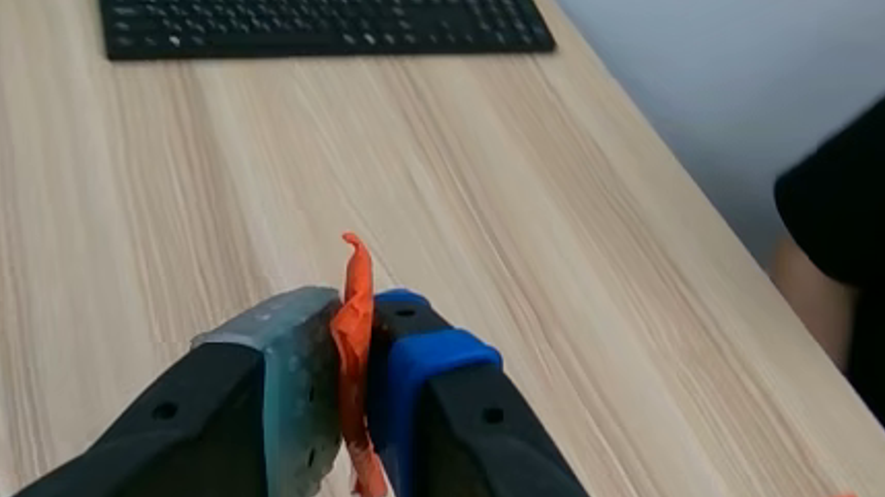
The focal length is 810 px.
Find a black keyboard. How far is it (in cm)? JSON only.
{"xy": [161, 11], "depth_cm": 67.4}
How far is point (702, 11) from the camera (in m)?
0.82
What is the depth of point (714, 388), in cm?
56.8
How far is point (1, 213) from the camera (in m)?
0.53
